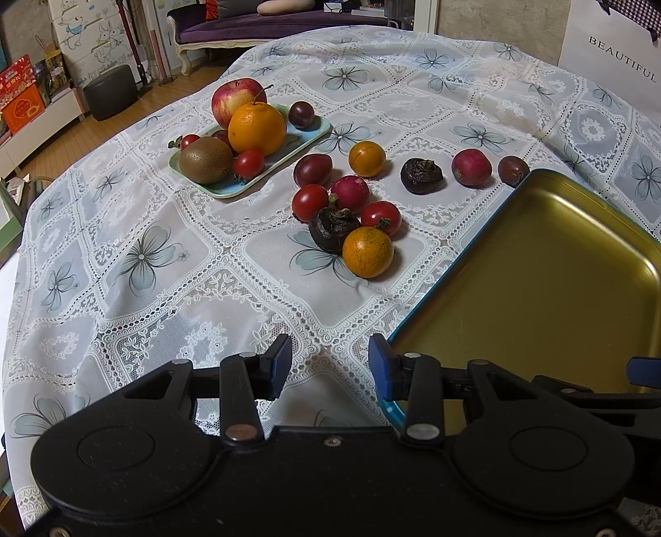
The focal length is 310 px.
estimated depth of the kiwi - 29 centimetres
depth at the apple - 32 centimetres
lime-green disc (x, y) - Not in frame
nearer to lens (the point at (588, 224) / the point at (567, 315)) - The point at (567, 315)
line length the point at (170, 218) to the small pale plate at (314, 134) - 21 centimetres
